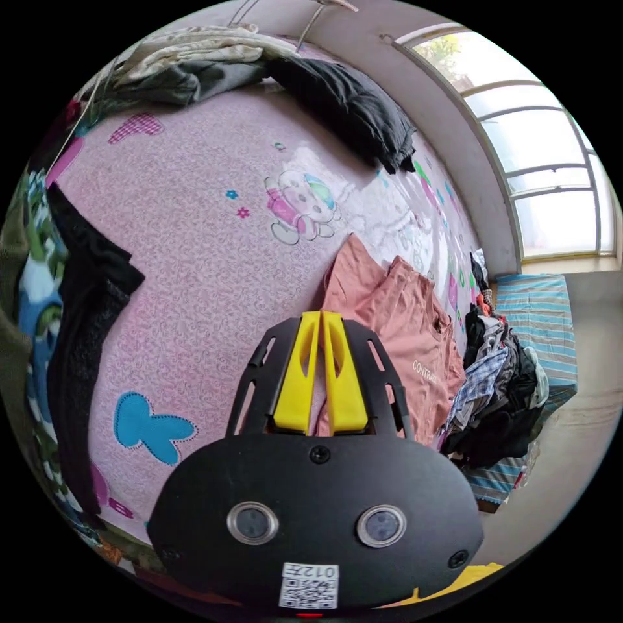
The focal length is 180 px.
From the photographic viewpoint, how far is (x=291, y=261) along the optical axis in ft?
0.911

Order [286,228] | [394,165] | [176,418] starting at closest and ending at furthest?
[176,418], [286,228], [394,165]

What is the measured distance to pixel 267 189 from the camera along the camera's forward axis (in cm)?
25.8

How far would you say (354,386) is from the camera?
2.95 inches

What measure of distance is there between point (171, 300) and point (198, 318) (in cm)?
4.3

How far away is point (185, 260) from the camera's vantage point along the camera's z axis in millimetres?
197

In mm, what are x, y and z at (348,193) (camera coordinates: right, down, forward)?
(80, -284, 358)

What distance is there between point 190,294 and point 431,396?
2.476ft

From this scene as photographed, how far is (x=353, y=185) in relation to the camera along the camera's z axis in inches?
14.54

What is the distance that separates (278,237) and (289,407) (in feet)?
0.852

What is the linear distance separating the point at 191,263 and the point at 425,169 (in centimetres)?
130.5

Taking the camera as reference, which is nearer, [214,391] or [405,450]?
[405,450]

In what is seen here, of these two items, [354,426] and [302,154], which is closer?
[354,426]

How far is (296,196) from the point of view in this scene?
0.286m

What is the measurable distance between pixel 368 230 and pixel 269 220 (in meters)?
0.238

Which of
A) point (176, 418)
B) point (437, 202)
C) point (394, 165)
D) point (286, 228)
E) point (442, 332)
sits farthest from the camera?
point (437, 202)

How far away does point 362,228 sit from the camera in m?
0.372

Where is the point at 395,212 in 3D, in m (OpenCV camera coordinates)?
(0.245, -0.312, 0.463)

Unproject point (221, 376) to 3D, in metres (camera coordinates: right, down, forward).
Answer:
(-0.122, 0.079, 0.216)

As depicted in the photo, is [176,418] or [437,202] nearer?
[176,418]

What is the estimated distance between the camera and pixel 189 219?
19.8 cm

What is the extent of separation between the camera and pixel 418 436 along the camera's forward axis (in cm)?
50.7

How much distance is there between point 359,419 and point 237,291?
22.3cm
